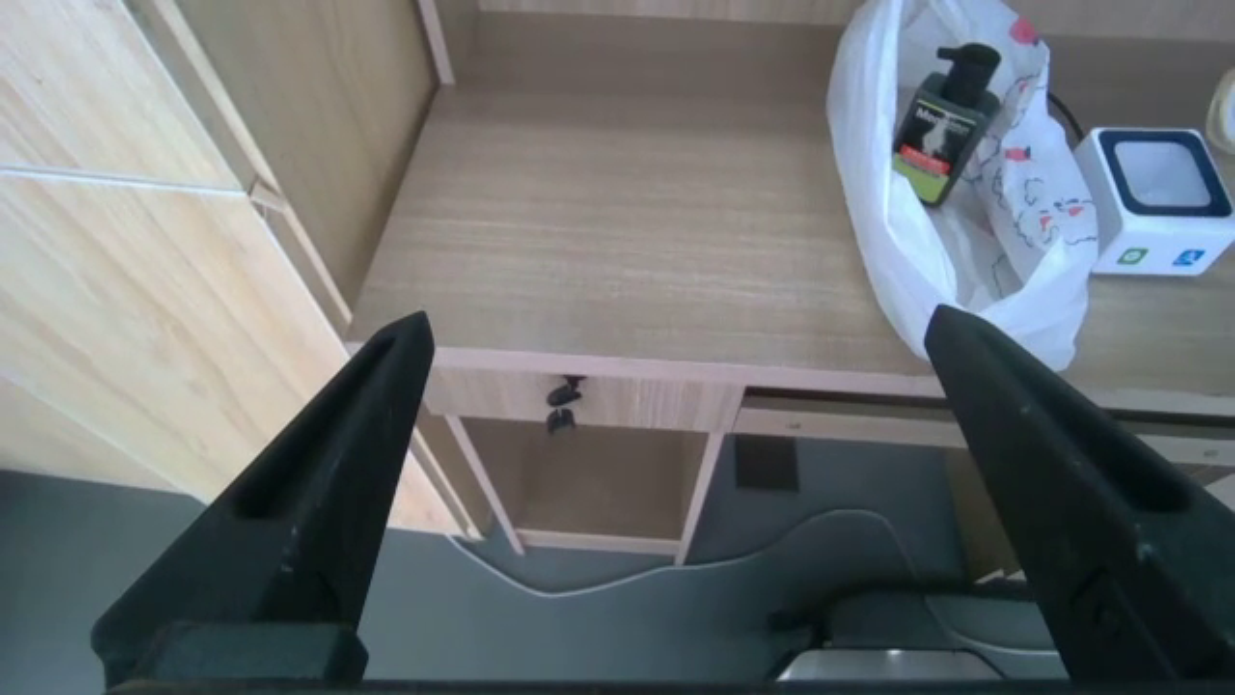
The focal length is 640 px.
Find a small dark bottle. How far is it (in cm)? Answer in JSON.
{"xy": [954, 107], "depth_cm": 50.1}
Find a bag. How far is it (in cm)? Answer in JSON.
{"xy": [992, 253], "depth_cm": 53.7}
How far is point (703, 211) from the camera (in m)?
0.569
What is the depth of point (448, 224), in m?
0.557
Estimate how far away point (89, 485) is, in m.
1.229
